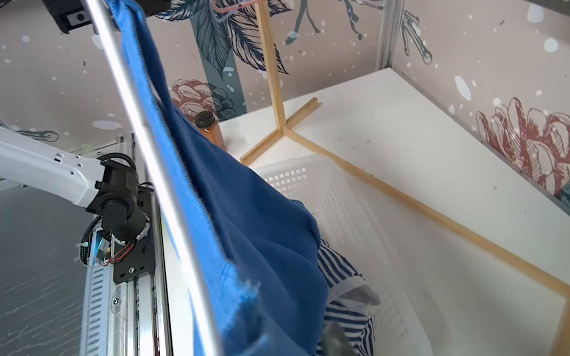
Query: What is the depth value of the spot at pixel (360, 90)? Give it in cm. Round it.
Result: Around 85 cm.
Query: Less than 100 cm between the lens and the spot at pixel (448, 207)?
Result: Yes.
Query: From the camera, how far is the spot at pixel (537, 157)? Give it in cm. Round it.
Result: Around 63 cm.
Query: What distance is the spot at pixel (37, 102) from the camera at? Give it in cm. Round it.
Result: Around 69 cm.
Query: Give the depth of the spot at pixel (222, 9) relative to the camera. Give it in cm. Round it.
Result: Around 70 cm.
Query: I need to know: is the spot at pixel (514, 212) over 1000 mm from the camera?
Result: No.
